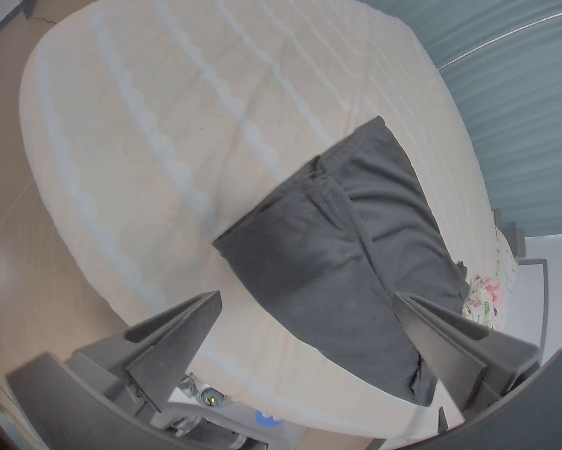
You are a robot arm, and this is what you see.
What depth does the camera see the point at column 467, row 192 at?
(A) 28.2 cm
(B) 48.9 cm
B
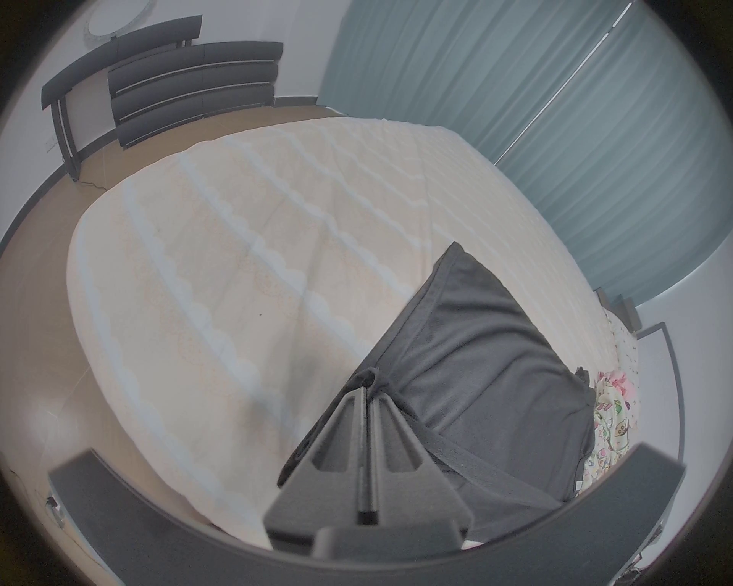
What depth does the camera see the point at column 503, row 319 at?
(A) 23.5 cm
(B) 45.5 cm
A
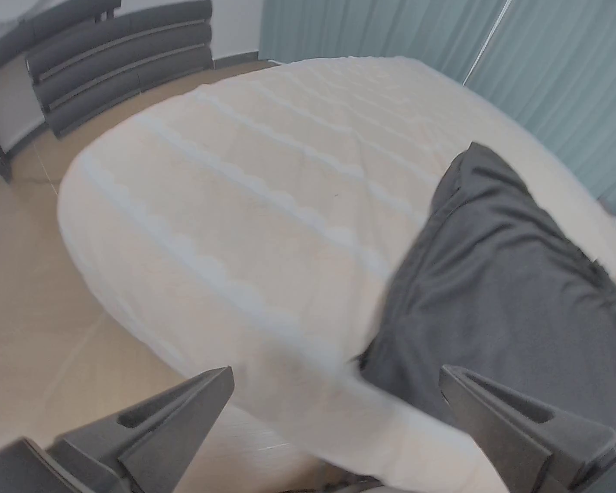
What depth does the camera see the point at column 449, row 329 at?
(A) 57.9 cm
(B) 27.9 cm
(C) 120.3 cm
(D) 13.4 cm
D
